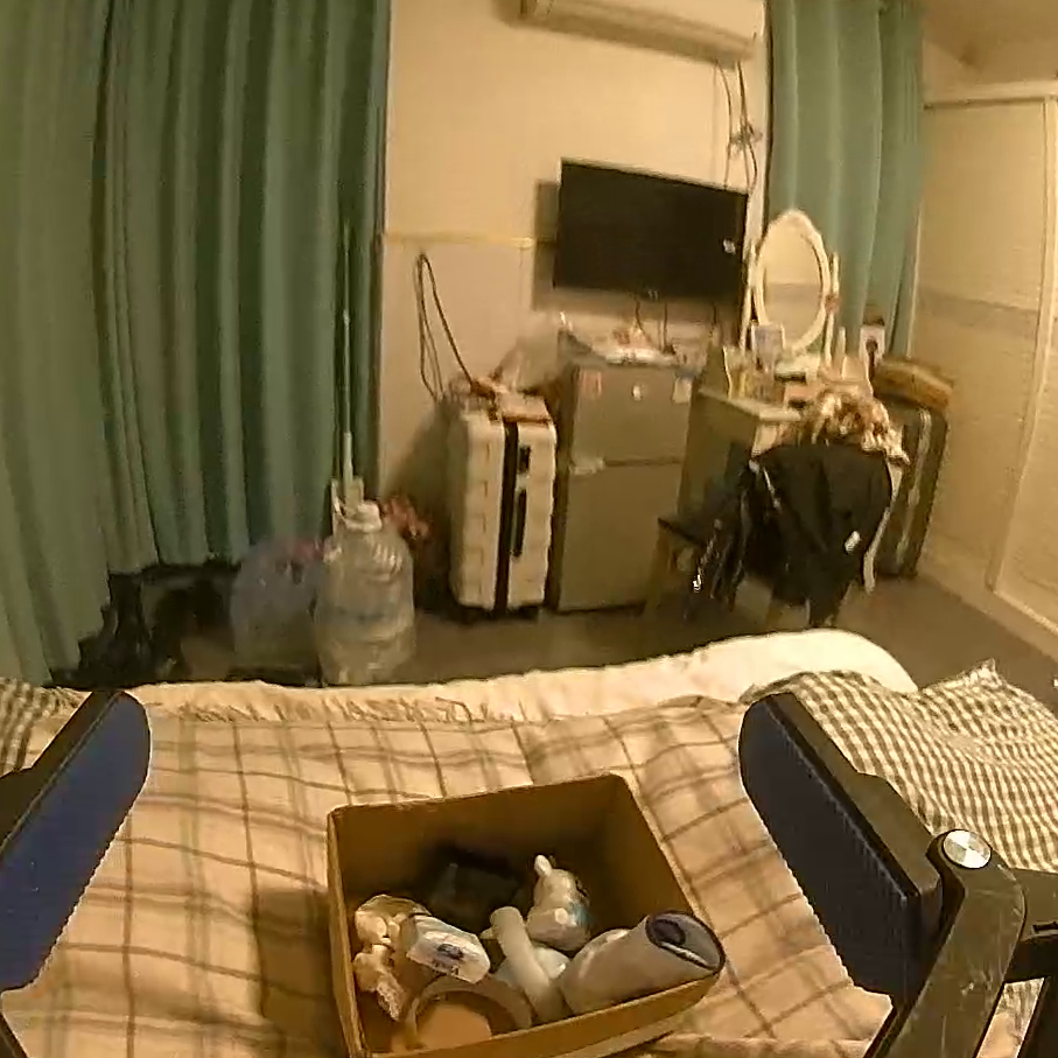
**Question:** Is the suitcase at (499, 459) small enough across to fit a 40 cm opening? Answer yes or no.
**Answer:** Yes.

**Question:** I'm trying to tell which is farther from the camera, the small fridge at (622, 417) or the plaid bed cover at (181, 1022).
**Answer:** The small fridge.

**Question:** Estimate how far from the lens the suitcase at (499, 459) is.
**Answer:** ~205 cm.

